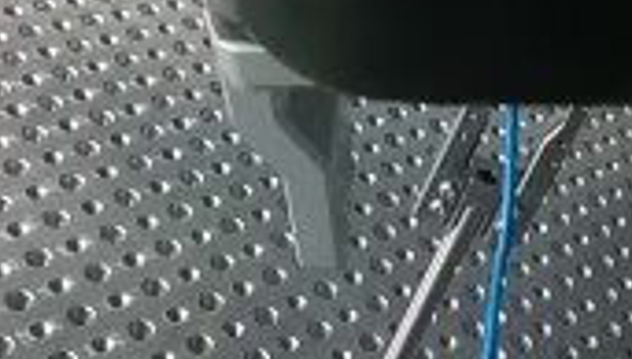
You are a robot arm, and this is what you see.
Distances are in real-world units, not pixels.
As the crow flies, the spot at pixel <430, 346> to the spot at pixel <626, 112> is 21.7 cm.
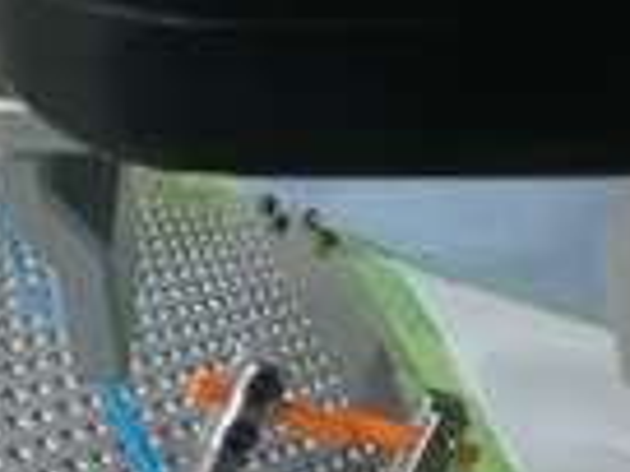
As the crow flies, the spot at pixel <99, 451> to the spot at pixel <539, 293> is 53.2 cm.
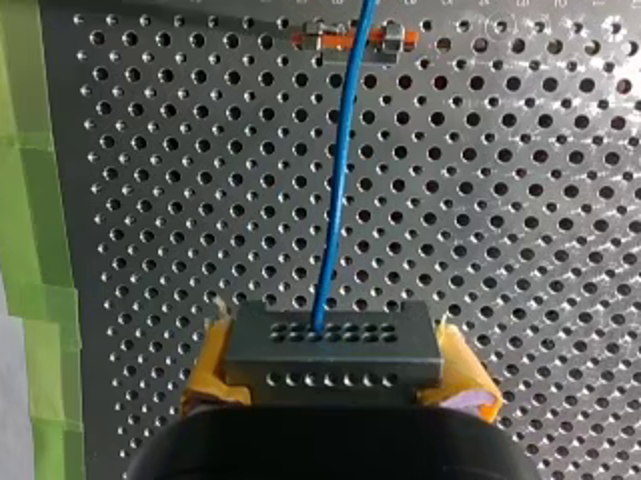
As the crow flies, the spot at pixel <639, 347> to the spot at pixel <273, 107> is 27.4 cm.
